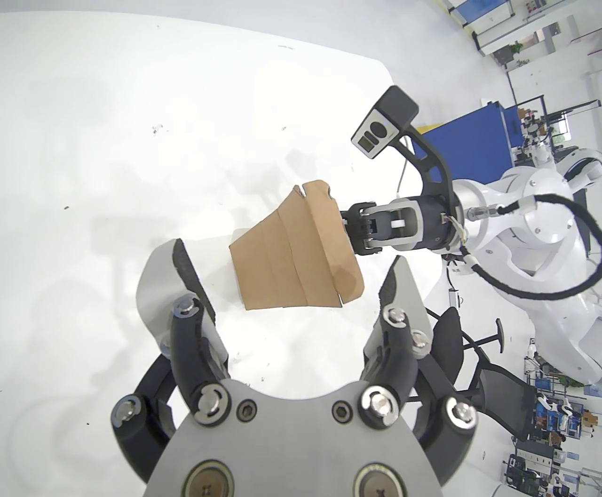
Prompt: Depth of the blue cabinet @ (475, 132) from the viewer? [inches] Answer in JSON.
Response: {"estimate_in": 43.1}

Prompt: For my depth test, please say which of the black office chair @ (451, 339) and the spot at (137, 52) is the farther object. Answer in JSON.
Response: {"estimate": "black office chair @ (451, 339)"}

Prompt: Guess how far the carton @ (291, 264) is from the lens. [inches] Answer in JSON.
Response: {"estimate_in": 7.0}

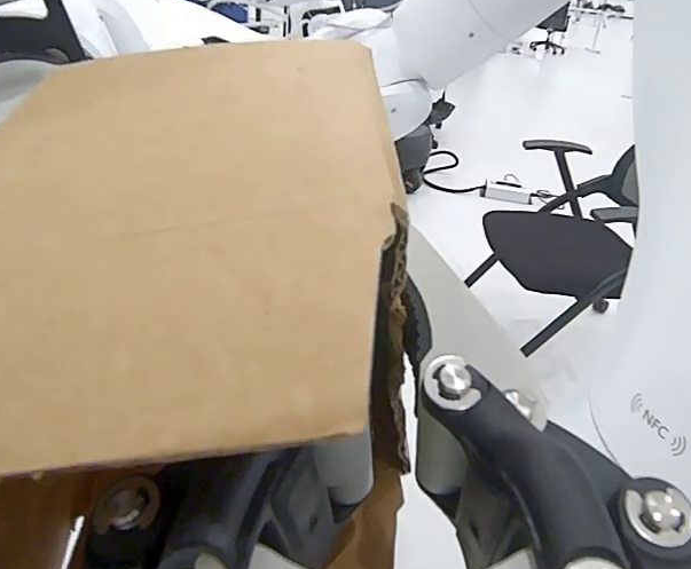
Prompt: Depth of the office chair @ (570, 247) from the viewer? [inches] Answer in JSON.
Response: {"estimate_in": 60.0}

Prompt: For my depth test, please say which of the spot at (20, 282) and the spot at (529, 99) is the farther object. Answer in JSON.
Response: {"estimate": "spot at (529, 99)"}

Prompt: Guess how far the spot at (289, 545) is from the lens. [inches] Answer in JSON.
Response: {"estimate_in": 3.2}

